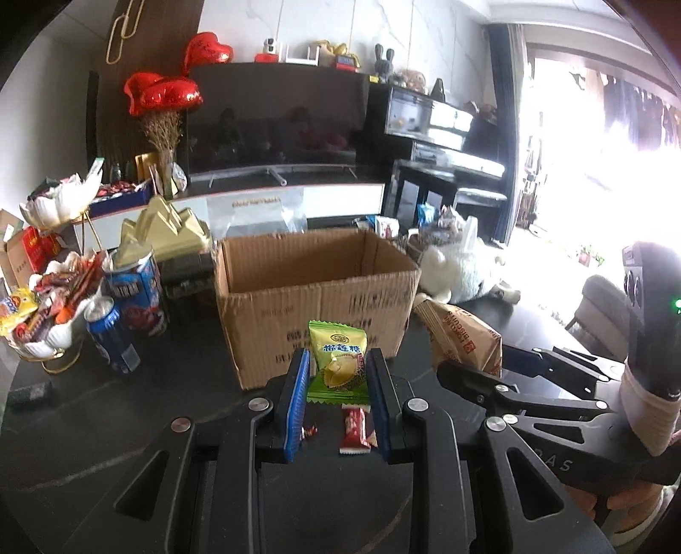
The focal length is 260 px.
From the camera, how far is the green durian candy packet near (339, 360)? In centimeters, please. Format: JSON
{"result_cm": 12.0}
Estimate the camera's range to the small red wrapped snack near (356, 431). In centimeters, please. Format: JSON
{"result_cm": 27.0}
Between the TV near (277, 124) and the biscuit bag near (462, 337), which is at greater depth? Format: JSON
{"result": "TV"}
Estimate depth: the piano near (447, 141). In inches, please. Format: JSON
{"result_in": 70.2}
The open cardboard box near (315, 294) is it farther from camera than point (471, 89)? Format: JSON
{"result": false}
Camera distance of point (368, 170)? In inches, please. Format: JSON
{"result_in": 69.9}
